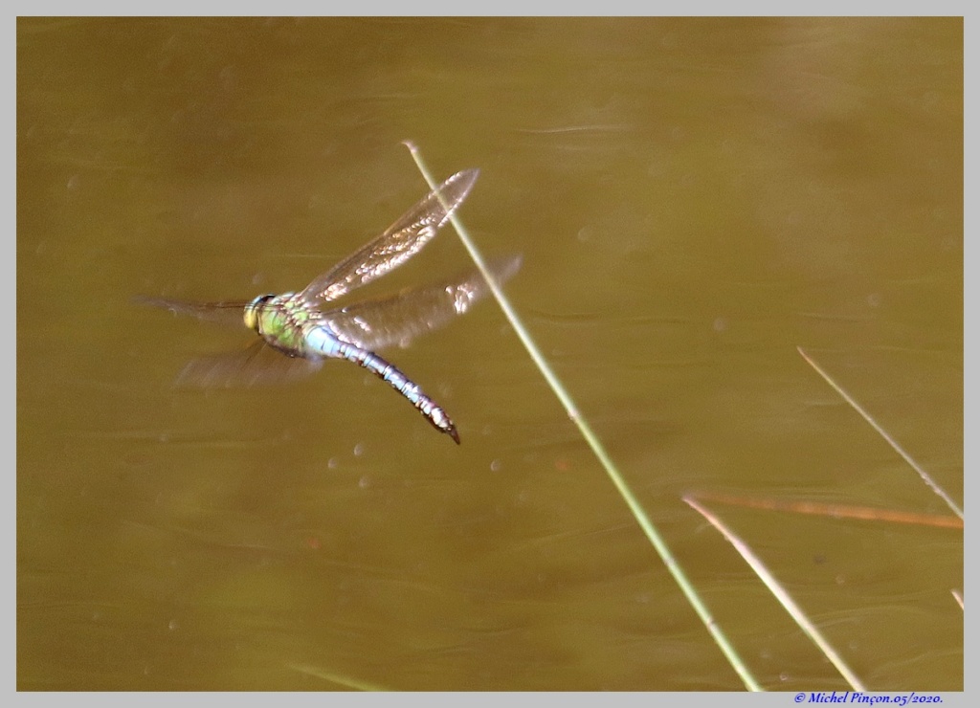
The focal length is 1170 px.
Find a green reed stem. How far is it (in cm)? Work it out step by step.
Location: (593, 443)
Endpoints: (405, 141), (753, 690)
Size in pixels = sqrt((753 - 405)^2 + (690 - 141)^2) = 650 px
Actual size: about 16.0 cm
Depth = focal length * actual size / size in pixels = 1170 * 16.0 / 650 = 28.8 cm
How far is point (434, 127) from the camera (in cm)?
29.2
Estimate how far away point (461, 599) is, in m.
0.290
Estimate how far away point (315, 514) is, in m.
0.293
